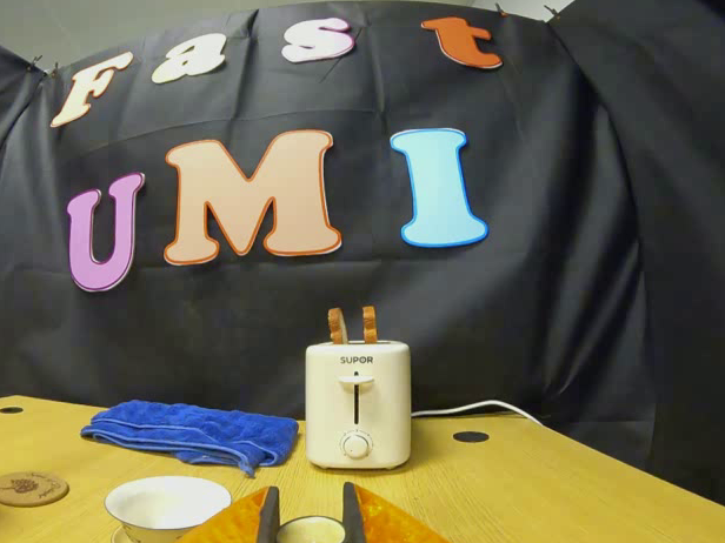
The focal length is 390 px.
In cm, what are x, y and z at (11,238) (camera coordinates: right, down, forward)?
(-100.5, -16.8, 74.9)

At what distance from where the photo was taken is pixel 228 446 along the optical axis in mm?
417

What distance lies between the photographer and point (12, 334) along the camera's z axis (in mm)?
694

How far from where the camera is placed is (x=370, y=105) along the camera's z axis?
85.5cm

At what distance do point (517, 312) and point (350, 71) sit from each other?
78.5cm

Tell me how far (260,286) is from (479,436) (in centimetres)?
54.2

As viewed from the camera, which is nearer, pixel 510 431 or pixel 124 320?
pixel 510 431

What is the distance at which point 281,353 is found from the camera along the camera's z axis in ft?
2.511

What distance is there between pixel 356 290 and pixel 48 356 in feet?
2.733

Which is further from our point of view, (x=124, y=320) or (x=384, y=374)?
(x=124, y=320)

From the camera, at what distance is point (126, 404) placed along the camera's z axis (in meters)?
0.513

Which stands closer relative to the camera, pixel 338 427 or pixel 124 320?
pixel 338 427

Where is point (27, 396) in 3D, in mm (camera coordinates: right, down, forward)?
(-907, 351, 673)

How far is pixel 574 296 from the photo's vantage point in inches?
29.44

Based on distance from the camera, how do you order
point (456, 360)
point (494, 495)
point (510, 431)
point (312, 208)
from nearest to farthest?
point (494, 495) → point (510, 431) → point (456, 360) → point (312, 208)

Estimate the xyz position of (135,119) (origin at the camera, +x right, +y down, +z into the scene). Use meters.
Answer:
(-0.607, -0.520, 0.852)

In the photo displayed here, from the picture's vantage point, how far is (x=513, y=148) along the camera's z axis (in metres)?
0.829

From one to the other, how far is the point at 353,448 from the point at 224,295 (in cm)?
50.4

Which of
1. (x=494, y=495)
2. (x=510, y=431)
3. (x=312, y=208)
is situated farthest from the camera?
(x=312, y=208)

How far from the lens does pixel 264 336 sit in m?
0.766

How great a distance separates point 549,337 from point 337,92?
0.817 meters

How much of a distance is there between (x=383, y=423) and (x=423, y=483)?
96 millimetres

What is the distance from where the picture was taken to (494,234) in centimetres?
78.3
